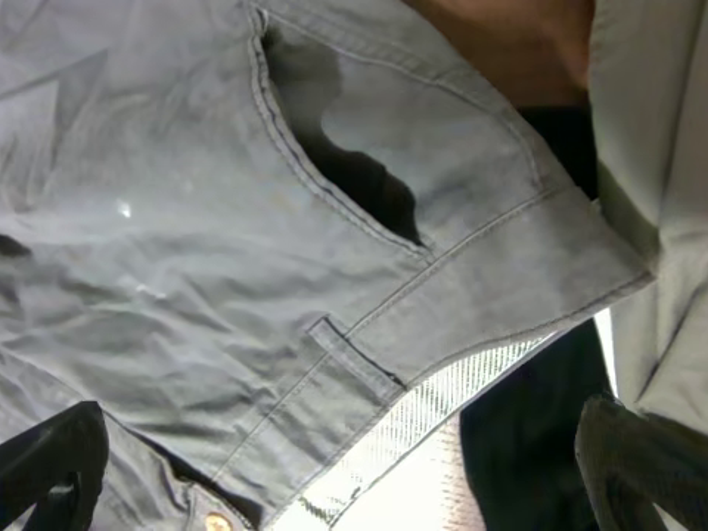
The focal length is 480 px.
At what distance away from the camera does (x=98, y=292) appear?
9.95 inches

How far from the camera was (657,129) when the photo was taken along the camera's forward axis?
15.8cm

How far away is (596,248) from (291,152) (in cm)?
9.9

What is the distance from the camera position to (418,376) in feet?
0.649

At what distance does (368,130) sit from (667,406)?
14.1 centimetres

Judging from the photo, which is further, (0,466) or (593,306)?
(593,306)

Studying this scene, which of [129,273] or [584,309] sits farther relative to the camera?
[129,273]

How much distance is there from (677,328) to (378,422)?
119 mm

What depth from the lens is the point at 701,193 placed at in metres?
0.152

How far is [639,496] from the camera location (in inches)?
3.08

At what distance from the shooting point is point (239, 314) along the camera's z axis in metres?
0.231

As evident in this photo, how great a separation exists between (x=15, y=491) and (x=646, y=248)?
0.591 feet

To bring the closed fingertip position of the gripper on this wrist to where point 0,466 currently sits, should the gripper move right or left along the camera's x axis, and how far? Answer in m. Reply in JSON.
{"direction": "left", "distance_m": 0.048}

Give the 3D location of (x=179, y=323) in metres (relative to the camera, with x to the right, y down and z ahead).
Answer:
(-0.089, 0.030, 0.241)

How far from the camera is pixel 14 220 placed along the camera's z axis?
0.847 feet

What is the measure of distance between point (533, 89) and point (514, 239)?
66 mm

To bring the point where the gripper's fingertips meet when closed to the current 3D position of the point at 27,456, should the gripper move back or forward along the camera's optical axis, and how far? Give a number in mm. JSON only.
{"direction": "back", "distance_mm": 23}

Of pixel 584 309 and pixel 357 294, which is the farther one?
pixel 357 294

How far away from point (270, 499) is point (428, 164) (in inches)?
7.25

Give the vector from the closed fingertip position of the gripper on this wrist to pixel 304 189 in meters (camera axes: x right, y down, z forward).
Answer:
(-0.013, -0.060, 0.063)

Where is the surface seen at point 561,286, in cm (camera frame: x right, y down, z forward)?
(6.3, 0.7, 14.8)

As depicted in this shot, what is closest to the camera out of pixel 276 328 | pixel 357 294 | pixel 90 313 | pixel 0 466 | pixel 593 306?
pixel 0 466

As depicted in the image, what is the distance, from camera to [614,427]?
0.084 meters

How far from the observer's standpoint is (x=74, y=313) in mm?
259

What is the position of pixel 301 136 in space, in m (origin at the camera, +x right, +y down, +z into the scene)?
(-0.019, -0.047, 0.172)

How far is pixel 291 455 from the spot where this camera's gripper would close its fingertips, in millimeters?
153

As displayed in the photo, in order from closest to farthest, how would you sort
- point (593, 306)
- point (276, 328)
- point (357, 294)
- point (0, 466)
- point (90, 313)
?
point (0, 466), point (593, 306), point (357, 294), point (276, 328), point (90, 313)
